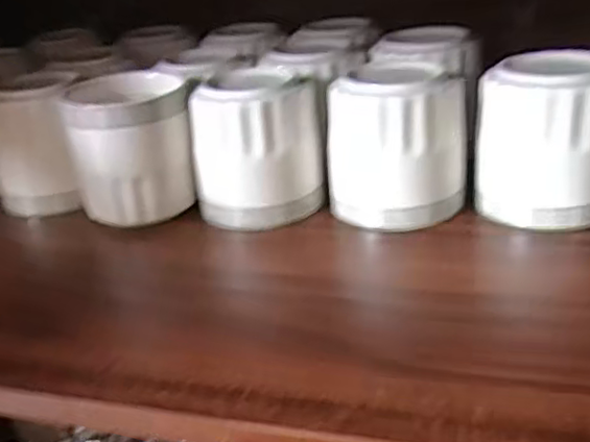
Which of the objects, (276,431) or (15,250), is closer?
(276,431)

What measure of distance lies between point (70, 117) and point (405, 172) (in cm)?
16.6

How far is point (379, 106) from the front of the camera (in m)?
0.301

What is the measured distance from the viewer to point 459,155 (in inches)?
12.87

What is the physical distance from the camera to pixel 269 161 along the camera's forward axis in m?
0.323

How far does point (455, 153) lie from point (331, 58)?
0.093m

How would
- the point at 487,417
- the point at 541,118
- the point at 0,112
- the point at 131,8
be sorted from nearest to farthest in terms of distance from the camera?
1. the point at 487,417
2. the point at 541,118
3. the point at 0,112
4. the point at 131,8

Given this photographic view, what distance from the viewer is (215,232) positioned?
0.356 meters

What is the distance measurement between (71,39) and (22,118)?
0.153 m

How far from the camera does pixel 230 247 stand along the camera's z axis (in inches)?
13.82

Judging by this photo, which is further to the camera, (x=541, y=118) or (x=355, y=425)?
(x=541, y=118)

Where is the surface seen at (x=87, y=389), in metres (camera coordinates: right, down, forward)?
(-0.073, 0.059, 0.235)

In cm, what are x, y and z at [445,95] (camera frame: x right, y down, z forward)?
(6.7, -5.6, 30.5)

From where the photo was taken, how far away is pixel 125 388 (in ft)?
0.762

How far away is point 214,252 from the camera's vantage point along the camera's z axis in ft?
1.151

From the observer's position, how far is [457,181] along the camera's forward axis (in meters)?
0.331

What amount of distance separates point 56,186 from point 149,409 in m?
0.181

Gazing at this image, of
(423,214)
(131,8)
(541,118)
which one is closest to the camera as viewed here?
(541,118)

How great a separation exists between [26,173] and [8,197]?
21 millimetres

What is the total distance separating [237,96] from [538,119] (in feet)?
0.434

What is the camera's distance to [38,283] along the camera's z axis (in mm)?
336

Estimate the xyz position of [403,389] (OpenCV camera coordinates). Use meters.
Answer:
(0.035, 0.055, 0.221)

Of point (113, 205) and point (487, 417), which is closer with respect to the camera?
point (487, 417)
